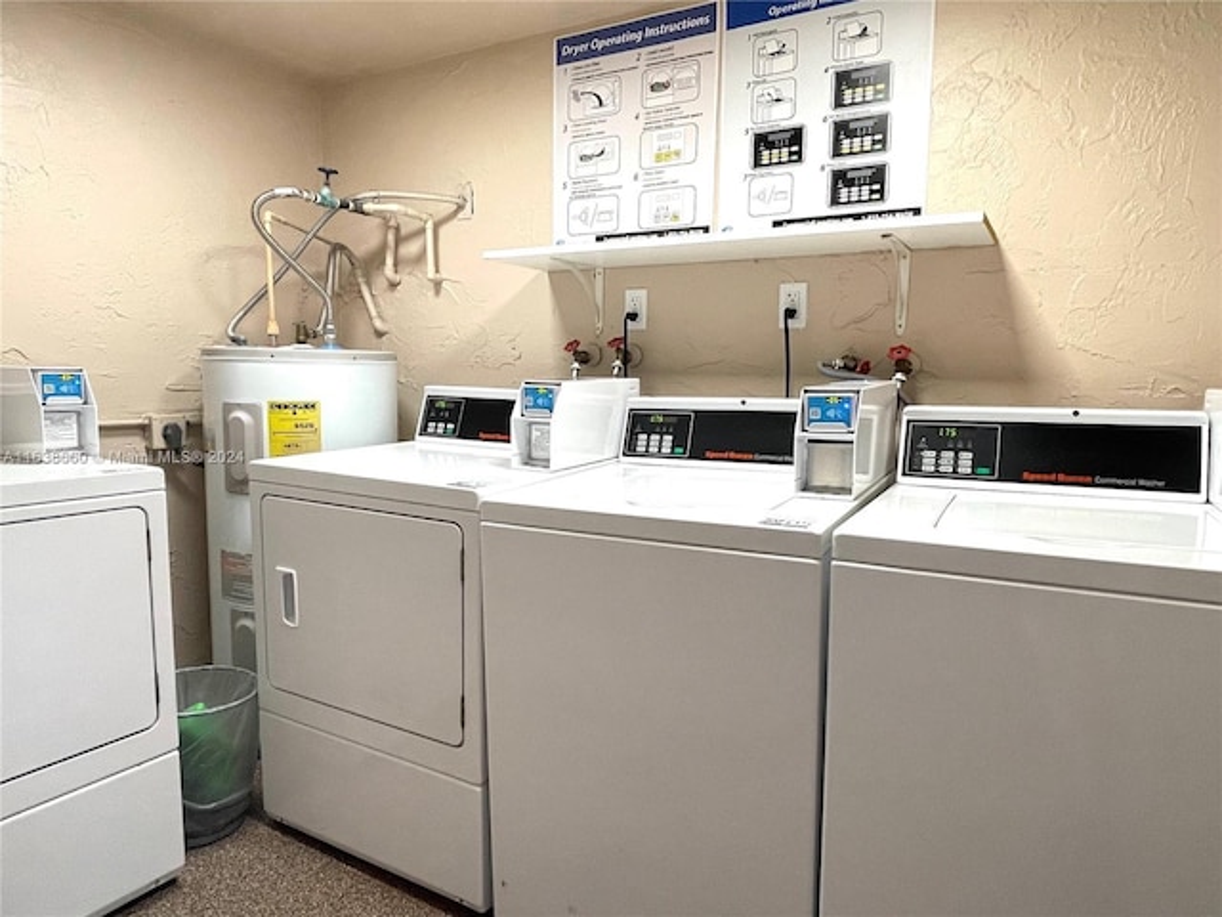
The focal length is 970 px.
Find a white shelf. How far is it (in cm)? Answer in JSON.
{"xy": [762, 243], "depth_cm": 226.9}
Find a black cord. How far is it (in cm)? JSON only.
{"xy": [787, 358], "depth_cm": 240.1}
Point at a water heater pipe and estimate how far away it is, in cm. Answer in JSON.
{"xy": [272, 289], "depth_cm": 282.8}
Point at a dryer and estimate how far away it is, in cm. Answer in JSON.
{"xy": [400, 621], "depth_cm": 200.1}
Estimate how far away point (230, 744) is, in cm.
228.3
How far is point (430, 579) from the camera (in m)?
1.953
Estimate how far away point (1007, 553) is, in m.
1.460
